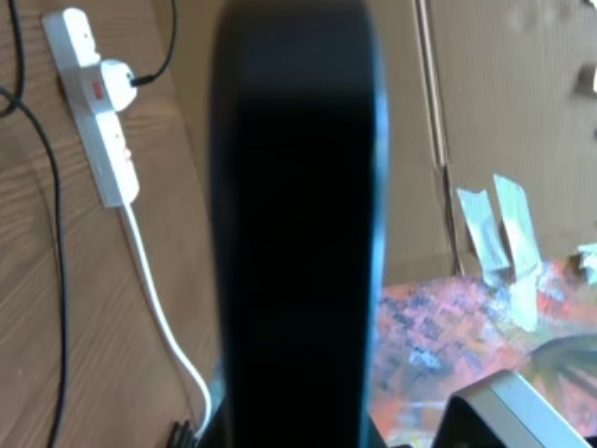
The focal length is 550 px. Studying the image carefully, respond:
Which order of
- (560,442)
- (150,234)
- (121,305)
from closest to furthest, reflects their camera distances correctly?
(560,442) < (121,305) < (150,234)

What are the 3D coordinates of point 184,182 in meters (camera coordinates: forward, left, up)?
(0.888, 0.186, 0.067)

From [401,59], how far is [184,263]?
1.618 ft

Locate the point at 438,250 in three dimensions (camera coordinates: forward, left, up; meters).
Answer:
(1.036, -0.264, -0.049)

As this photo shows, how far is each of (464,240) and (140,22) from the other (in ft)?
2.228

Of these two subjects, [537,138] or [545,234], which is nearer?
[537,138]

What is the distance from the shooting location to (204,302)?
88.3 centimetres

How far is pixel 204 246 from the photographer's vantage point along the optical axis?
934mm

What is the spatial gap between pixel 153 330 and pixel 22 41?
1.157 feet

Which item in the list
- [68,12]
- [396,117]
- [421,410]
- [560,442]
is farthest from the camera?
[421,410]

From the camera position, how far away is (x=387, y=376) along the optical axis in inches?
44.46

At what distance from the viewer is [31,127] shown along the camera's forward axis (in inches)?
18.66

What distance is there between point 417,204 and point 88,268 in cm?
64.0

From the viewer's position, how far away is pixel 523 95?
36.78 inches

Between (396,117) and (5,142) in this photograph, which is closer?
(5,142)

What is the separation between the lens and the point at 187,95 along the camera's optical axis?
3.091 feet

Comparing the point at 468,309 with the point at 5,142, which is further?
the point at 468,309

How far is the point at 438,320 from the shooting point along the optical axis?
1.088 metres

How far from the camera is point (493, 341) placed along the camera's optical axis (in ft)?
3.613

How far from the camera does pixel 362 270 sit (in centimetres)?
5.2

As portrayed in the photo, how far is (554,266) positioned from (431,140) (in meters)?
0.352

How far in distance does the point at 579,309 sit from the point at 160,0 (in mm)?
964

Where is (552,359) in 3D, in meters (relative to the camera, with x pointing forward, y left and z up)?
(1.113, -0.516, -0.274)
